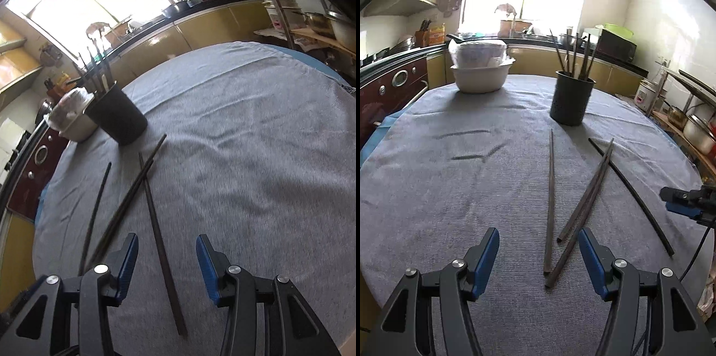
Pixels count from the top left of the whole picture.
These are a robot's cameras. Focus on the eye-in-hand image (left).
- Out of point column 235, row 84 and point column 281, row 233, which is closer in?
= point column 281, row 233
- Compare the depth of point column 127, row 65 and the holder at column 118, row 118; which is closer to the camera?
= holder at column 118, row 118
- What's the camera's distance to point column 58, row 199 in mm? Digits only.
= 367
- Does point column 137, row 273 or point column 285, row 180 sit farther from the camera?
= point column 137, row 273
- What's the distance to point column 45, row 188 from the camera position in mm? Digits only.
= 480
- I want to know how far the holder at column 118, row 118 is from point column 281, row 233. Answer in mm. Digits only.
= 275
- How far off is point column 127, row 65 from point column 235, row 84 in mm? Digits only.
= 993
